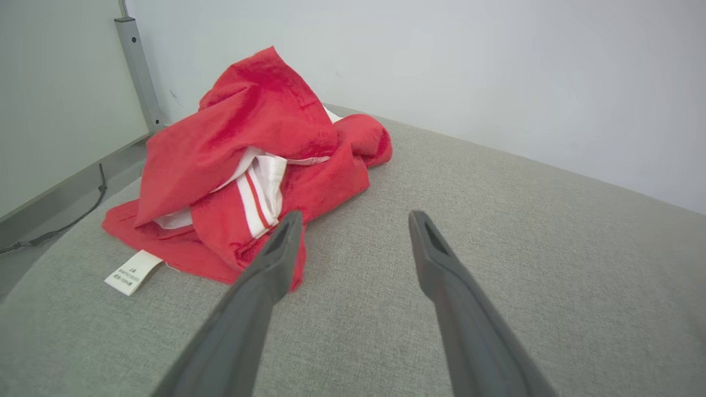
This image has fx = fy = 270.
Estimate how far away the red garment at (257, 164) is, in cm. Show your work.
Real span ≈ 18.4 cm
Opposite edges: (156, 256), (322, 105)
Span in the image = √((322 - 156)² + (256 - 105)²) = 224 px
Distance = focal length · real span / span in the image = 270 · 18.4 / 224 = 22.2 cm
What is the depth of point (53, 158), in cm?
54.9
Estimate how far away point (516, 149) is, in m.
0.62
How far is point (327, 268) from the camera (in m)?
0.22
